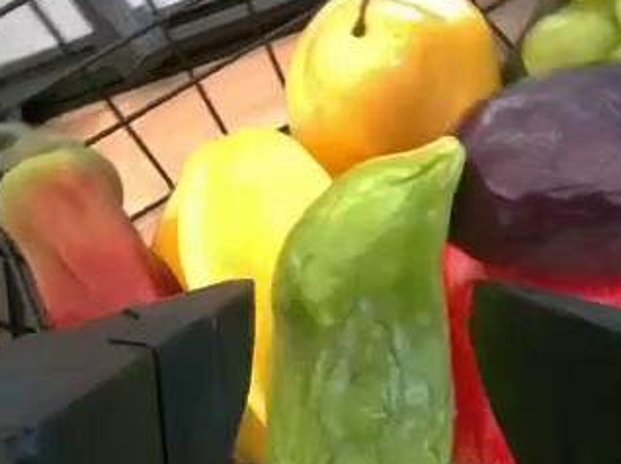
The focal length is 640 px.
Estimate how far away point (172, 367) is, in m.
0.068
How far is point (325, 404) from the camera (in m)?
0.108
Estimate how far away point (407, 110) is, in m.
0.168
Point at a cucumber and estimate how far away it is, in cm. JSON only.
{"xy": [362, 392], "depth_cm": 10.9}
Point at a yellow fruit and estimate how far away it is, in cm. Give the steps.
Pixel: (383, 84)
Endpoints: (287, 101), (490, 32)
Size in the image = √((490 - 287)² + (101 - 32)²) = 214 px
True size ≈ 6.0 cm
Depth = focal length × true size / size in the image = 640 × 6.0 / 214 = 17.9 cm
